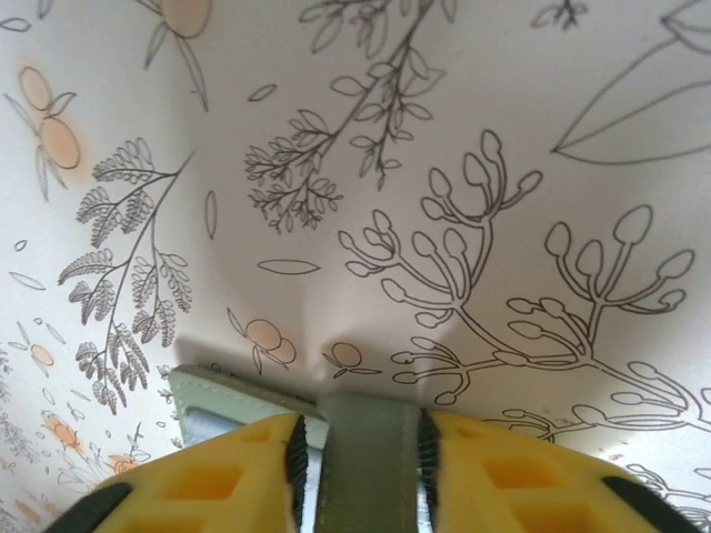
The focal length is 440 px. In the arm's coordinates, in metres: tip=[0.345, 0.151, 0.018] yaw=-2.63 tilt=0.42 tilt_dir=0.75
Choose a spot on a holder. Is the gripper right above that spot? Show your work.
Holder: at (373, 466)
Going straight down, the gripper lands at: (364, 431)
Gap right in the image ≈ 0.004 m
Gap up in the image ≈ -0.001 m
Image right, in the arm's axes = (cos(yaw), sin(yaw)) = (cos(-2.63), sin(-2.63)) = (-0.872, -0.490)
Image up, in the arm's axes = (-sin(yaw), cos(yaw)) = (0.490, -0.872)
Move = gap right · image right + gap up · image up = 0.004 · (-0.872, -0.490) + (-0.001) · (0.490, -0.872) = (-0.004, -0.001) m
New position = tip + move = (0.345, 0.151) + (-0.004, -0.001) = (0.341, 0.150) m
Distance to move = √((-0.004)² + (-0.001)²) = 0.004 m
Lined up (within 0.02 m)? 0.004 < 0.02, so yes
